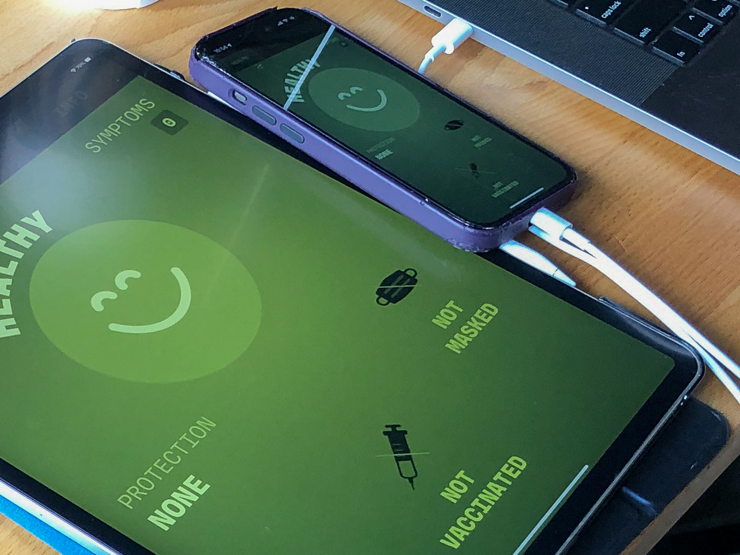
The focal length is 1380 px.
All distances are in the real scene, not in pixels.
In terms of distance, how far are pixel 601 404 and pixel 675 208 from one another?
17cm

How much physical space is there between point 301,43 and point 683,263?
0.73 feet

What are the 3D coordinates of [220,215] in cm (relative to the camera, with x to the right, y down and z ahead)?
(-7, -3, 64)

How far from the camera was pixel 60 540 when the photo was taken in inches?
21.0

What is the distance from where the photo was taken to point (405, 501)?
0.54 meters

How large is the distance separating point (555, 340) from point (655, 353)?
44 mm

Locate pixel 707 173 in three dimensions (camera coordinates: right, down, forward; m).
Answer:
(0.17, -0.05, 0.75)

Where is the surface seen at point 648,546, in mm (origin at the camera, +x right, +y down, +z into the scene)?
(118, 114, 589)

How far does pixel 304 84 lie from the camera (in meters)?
0.70

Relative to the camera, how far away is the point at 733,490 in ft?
5.33

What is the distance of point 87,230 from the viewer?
615 mm

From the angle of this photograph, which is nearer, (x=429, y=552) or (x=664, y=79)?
(x=429, y=552)

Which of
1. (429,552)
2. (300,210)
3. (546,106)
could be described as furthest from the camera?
(546,106)

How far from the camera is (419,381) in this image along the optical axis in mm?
583

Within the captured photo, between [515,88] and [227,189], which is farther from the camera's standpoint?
[515,88]

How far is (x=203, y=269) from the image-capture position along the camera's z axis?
61cm

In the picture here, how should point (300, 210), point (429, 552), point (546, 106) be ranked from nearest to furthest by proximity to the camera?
1. point (429, 552)
2. point (300, 210)
3. point (546, 106)

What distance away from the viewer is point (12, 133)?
649 millimetres

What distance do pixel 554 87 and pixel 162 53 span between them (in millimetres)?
212

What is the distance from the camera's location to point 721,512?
160cm

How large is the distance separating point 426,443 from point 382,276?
0.30 ft

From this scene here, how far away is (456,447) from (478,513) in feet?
0.10

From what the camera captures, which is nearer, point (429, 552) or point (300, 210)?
point (429, 552)
